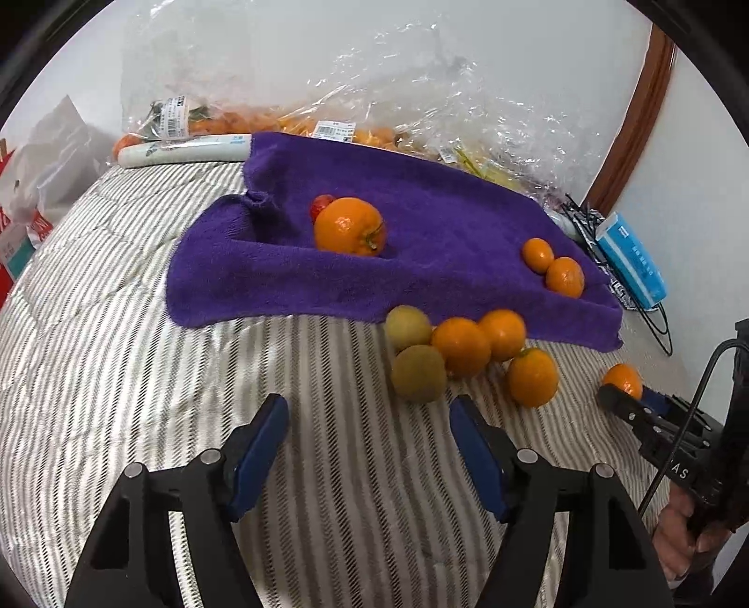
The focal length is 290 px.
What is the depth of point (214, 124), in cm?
26.2
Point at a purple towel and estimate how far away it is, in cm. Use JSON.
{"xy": [248, 258], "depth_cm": 12.6}
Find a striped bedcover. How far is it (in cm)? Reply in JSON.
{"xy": [368, 514], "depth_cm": 9.9}
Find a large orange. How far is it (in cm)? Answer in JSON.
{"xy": [349, 227], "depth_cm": 15.3}
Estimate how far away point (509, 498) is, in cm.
6.0
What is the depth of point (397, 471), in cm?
11.5
